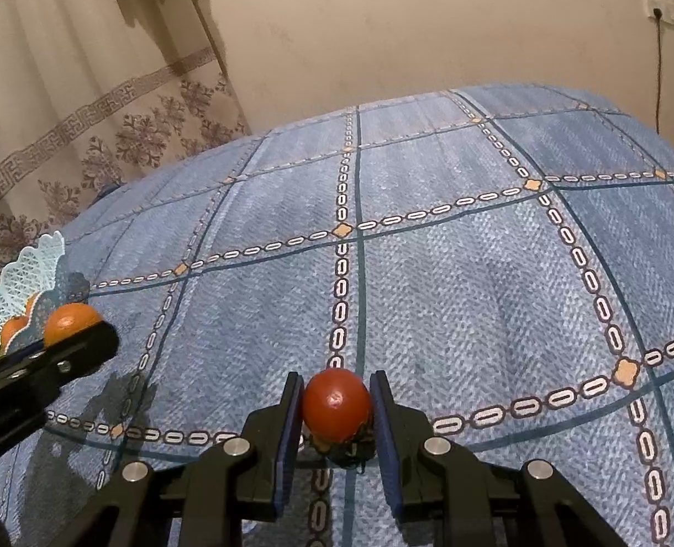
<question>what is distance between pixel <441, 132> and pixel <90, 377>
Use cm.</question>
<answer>Somewhere around 34.7 cm.</answer>
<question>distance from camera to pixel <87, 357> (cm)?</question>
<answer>The camera is 12.1 cm from pixel <87, 357>.</answer>
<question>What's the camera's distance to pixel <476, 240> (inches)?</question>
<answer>Around 6.8 in.</answer>
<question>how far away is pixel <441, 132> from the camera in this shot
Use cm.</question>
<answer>28.2 cm from the camera.</answer>
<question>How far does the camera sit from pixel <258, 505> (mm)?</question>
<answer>It's roughly 58 mm from the lens.</answer>
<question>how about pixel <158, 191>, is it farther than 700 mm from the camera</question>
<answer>No.</answer>
